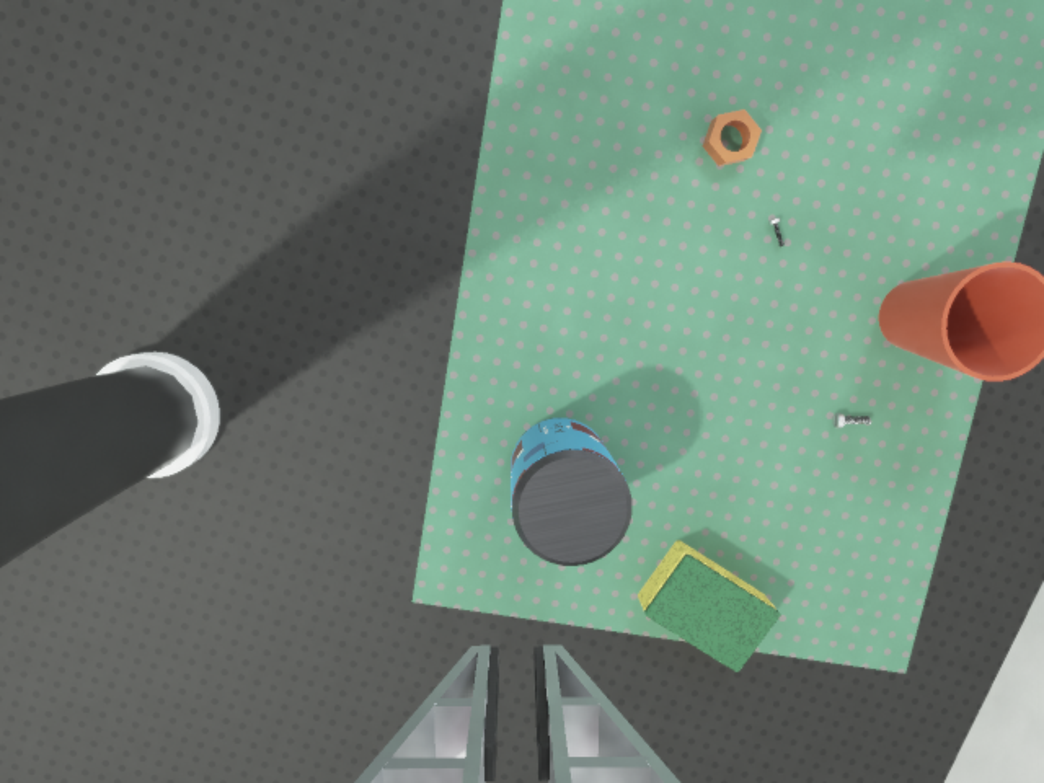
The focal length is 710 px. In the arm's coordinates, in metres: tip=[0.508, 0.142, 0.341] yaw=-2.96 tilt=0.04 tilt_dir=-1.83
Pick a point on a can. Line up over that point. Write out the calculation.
Can: at (568, 493)
Where the gripper would land: (508, 393)
Gap right in the image: about 0.036 m
Gap up in the image: about -0.044 m
Image right, in the arm's axes = (cos(yaw), sin(yaw)) = (cos(-2.96), sin(-2.96)) = (-0.984, -0.181)
Image up, in the arm's axes = (-sin(yaw), cos(yaw)) = (0.181, -0.984)
Move = gap right * image right + gap up * image up = 0.036 * (-0.984, -0.181) + (-0.044) * (0.181, -0.984) = (-0.043, 0.037) m
New position = tip + move = (0.508, 0.142) + (-0.043, 0.037) = (0.465, 0.179) m
Length of the move = sqrt((-0.043)^2 + 0.037^2) = 0.057 m
Already lined up (within 0.02 m)? 0.057 >= 0.02, so no
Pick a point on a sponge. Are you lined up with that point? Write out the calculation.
Sponge: at (707, 606)
Where the gripper would land: (508, 393)
Gap right in the image: about 0.146 m
Gap up in the image: about -0.154 m
Image right, in the arm's axes = (cos(yaw), sin(yaw)) = (cos(-2.96), sin(-2.96)) = (-0.984, -0.181)
Image up, in the arm's axes = (-sin(yaw), cos(yaw)) = (0.181, -0.984)
Move = gap right * image right + gap up * image up = 0.146 * (-0.984, -0.181) + (-0.154) * (0.181, -0.984) = (-0.172, 0.125) m
New position = tip + move = (0.508, 0.142) + (-0.172, 0.125) = (0.336, 0.267) m
Length of the move = sqrt((-0.172)^2 + 0.125^2) = 0.213 m
Lined up (within 0.02 m)? 0.213 >= 0.02, so no
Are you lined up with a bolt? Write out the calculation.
Bolt: at (777, 230)
Where the gripper would land: (508, 393)
Gap right in the image: about 0.194 m
Gap up in the image: about 0.118 m
Image right, in the arm's axes = (cos(yaw), sin(yaw)) = (cos(-2.96), sin(-2.96)) = (-0.984, -0.181)
Image up, in the arm's axes = (-sin(yaw), cos(yaw)) = (0.181, -0.984)
Move = gap right * image right + gap up * image up = 0.194 * (-0.984, -0.181) + 0.118 * (0.181, -0.984) = (-0.170, -0.151) m
New position = tip + move = (0.508, 0.142) + (-0.170, -0.151) = (0.338, -0.009) m
Length of the move = sqrt((-0.170)^2 + (-0.151)^2) = 0.227 m
Lined up (within 0.02 m)? 0.227 >= 0.02, so no
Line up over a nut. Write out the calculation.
Nut: at (743, 128)
Where the gripper would land: (508, 393)
Gap right in the image: about 0.165 m
Gap up in the image: about 0.188 m
Image right, in the arm's axes = (cos(yaw), sin(yaw)) = (cos(-2.96), sin(-2.96)) = (-0.984, -0.181)
Image up, in the arm's axes = (-sin(yaw), cos(yaw)) = (0.181, -0.984)
Move = gap right * image right + gap up * image up = 0.165 * (-0.984, -0.181) + 0.188 * (0.181, -0.984) = (-0.128, -0.215) m
New position = tip + move = (0.508, 0.142) + (-0.128, -0.215) = (0.380, -0.073) m
Length of the move = sqrt((-0.128)^2 + (-0.215)^2) = 0.250 m
Already lined up (within 0.02 m)? 0.250 >= 0.02, so no
